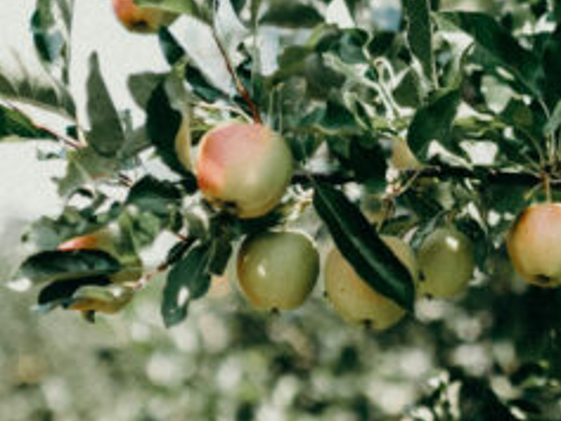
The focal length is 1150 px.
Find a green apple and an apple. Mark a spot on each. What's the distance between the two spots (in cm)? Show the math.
Green apple: at (278, 270), depth ~ 82.4 cm
Apple: at (244, 169), depth ~ 75.6 cm
Gap in the image plane ~ 7.1 cm
Depth gap = 82.4 - 75.6 = 6.8 cm
Total distance = sqrt(gap in the image plane**2 + depth gap**2) = sqrt(7.1**2 + 6.8**2) = 9.8 cm
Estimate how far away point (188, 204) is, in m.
0.755
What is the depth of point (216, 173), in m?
0.753
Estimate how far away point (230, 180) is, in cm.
75.5
